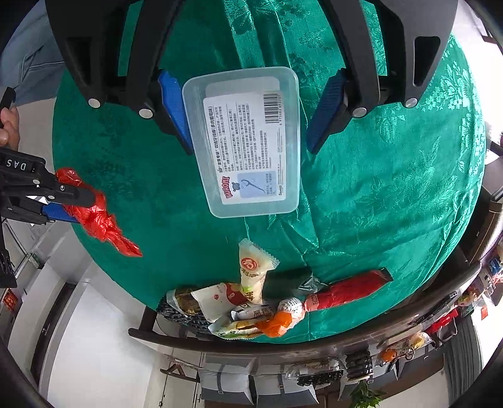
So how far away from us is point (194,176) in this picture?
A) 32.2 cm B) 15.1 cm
B
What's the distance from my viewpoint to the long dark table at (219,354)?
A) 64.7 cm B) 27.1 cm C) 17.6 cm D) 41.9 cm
D
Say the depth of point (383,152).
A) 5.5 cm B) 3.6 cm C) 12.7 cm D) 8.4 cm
C
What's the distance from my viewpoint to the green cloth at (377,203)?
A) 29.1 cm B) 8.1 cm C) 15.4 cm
C
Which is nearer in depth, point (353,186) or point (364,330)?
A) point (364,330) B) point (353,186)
B
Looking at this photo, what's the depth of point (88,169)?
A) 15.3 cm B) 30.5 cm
A
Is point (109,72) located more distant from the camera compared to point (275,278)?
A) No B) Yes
A
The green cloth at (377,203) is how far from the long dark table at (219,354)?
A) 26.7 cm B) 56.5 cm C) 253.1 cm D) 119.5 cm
B
